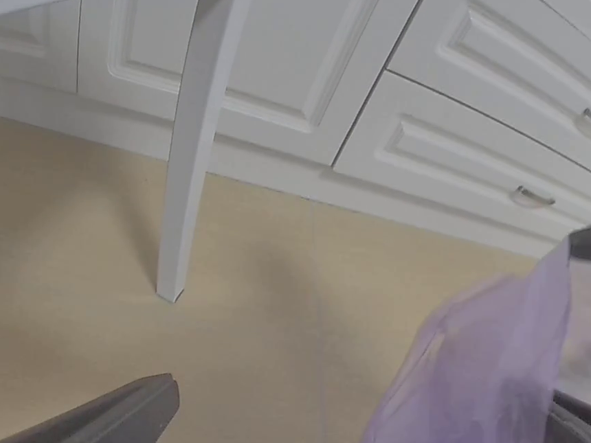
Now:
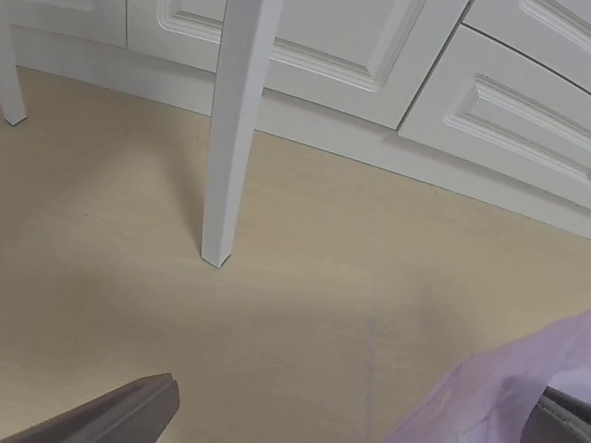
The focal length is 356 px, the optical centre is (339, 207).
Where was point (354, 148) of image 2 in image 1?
[294, 184]
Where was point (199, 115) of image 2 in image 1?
[147, 157]
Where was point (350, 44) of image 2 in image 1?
[287, 91]
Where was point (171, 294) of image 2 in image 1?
[130, 329]
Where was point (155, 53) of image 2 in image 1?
[105, 99]
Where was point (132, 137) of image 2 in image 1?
[83, 180]
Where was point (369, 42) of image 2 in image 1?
[304, 89]
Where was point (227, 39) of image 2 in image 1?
[184, 98]
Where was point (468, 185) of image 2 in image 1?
[400, 212]
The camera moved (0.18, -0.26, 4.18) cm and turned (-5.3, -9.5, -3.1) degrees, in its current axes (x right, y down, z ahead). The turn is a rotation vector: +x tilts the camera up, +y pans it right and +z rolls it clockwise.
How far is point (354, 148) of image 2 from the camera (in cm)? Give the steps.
In image 1: (294, 184)
Lens distortion: small
Corrected for the turn = (294, 184) rotated by (5.3, 9.5, 3.1) degrees = (355, 150)
Shift in y = 150 − 148 = 2 px, too small to triangulate
Estimated depth ≈ 55.3 cm
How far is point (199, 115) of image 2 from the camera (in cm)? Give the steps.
In image 1: (147, 157)
Lens distortion: too large to triangulate
Estimated depth ≈ 52.1 cm
